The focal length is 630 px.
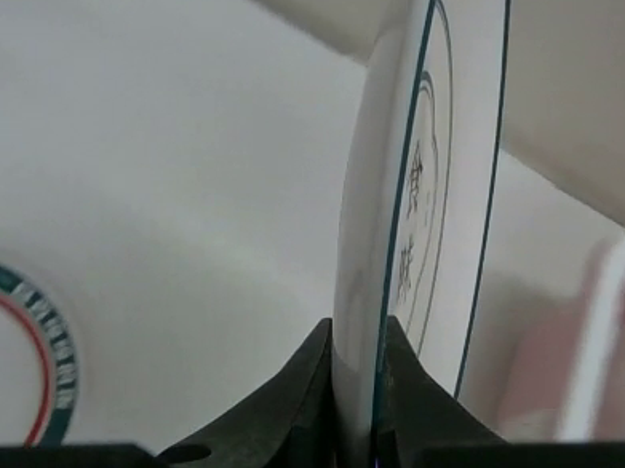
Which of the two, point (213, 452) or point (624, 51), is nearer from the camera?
point (213, 452)

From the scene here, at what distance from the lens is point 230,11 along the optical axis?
550mm

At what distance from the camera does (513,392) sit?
0.45 metres

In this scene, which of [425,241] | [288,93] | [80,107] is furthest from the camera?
[288,93]

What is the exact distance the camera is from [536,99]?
506mm

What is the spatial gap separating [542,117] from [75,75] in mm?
372

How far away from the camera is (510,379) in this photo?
1.560 feet

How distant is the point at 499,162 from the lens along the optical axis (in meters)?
0.56

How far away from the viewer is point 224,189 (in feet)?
1.60

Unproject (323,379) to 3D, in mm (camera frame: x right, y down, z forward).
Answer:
(2, 24, 104)

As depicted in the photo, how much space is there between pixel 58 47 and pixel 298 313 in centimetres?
27.1

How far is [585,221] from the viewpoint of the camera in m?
0.56

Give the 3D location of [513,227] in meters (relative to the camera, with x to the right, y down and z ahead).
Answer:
(0.176, -0.006, 0.536)

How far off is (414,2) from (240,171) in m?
0.40

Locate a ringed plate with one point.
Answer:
(421, 179)

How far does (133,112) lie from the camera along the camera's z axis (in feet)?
1.62

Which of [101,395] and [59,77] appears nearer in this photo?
[101,395]

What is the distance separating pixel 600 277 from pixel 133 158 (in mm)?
334
